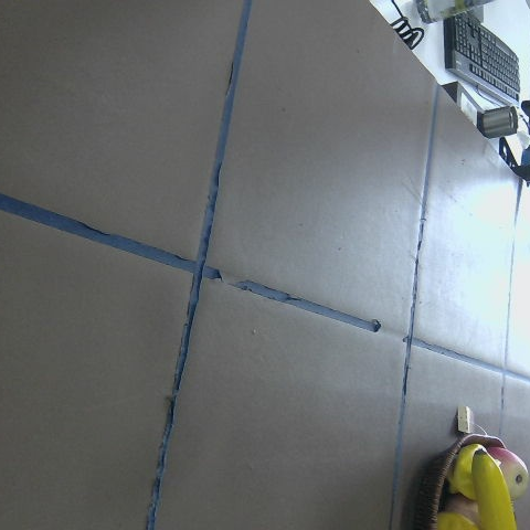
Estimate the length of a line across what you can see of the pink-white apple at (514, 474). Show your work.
True span ≈ 7.3 cm
Endpoints: (501, 448), (524, 493)
Span in pixels = √((524 - 501)² + (493 - 448)²) = 51 px
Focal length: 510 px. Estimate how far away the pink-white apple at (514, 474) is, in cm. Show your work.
Distance = focal length · true span / span in pixels = 510 · 7.3 / 51 = 73.0 cm
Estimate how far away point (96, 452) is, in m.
0.362
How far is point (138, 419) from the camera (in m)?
0.388
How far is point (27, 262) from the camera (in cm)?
33.1
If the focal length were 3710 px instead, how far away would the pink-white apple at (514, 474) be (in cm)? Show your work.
Distance = focal length · true span / span in pixels = 3710 · 7.3 / 51 = 531.0 cm
